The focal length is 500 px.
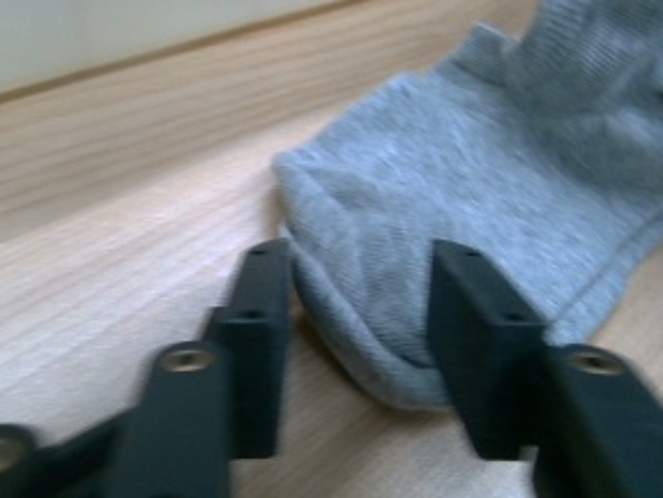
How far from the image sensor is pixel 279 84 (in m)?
0.158

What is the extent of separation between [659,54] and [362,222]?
0.089m

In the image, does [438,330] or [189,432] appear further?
[438,330]

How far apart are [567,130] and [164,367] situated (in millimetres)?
130

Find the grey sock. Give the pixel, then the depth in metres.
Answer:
(514,174), 0.141 metres

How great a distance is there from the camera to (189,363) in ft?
0.213

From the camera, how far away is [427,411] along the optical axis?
0.099 m

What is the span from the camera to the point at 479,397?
7.4 centimetres

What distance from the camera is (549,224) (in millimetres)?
132

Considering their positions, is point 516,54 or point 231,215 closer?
point 231,215

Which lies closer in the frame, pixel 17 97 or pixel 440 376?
pixel 440 376

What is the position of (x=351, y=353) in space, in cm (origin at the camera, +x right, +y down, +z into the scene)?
(0.4, 2.0, 9.6)

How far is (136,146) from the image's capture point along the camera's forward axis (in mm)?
131

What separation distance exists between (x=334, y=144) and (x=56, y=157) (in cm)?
7.1

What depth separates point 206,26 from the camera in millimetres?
151

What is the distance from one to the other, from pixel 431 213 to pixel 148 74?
9.3cm

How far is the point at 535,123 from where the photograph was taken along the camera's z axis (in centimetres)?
15.2

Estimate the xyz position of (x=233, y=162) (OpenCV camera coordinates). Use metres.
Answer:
(-0.027, -0.024, 0.136)
